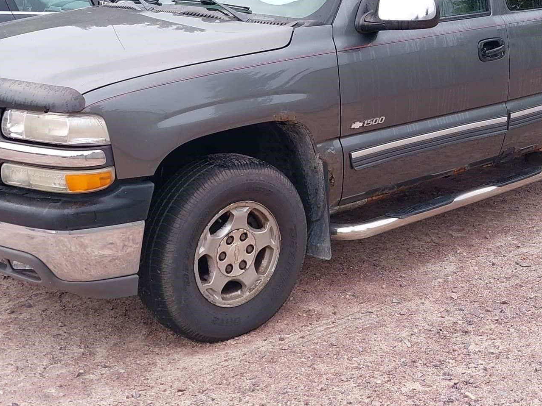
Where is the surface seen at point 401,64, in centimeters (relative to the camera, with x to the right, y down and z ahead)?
(65, -69, 428)

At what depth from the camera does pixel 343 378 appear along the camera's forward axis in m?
3.72

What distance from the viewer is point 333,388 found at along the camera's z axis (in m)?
3.65

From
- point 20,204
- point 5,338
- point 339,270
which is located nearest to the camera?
point 20,204

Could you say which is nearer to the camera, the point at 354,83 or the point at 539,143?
the point at 354,83

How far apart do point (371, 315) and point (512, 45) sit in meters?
1.74

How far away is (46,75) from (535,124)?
296 cm

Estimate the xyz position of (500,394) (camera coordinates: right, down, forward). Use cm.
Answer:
(93, 78, 360)

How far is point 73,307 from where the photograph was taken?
4.40 metres

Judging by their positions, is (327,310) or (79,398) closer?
(79,398)

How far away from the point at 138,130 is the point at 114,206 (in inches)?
12.3

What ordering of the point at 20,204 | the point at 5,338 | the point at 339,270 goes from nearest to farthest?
1. the point at 20,204
2. the point at 5,338
3. the point at 339,270

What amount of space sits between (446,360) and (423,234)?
1.66m

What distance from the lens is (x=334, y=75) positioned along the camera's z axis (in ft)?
13.1

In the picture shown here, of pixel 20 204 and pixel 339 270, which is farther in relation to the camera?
pixel 339 270

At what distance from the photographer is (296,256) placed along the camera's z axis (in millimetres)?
4093

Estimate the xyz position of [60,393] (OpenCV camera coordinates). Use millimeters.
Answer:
(-860, 773, 3634)

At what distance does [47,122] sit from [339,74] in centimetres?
139

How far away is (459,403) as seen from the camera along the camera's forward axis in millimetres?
3530

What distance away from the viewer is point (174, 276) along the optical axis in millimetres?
3632

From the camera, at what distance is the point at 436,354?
3.92 m

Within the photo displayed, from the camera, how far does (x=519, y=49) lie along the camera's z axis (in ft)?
15.9

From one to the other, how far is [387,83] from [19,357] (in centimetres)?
213
